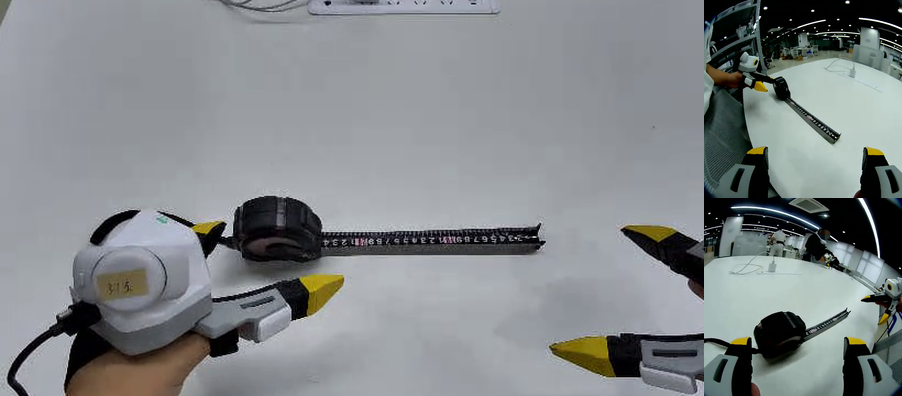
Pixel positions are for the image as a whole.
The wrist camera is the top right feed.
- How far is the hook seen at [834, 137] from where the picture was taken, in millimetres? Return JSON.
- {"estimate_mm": 181}
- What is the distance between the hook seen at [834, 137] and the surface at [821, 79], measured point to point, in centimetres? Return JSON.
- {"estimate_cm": 33.8}
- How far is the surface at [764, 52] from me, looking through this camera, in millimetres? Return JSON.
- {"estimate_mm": 4322}
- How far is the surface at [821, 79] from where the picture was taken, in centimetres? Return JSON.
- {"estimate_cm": 45.6}
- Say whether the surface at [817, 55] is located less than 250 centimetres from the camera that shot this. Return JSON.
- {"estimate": false}
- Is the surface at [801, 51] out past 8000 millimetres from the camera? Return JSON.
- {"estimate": false}
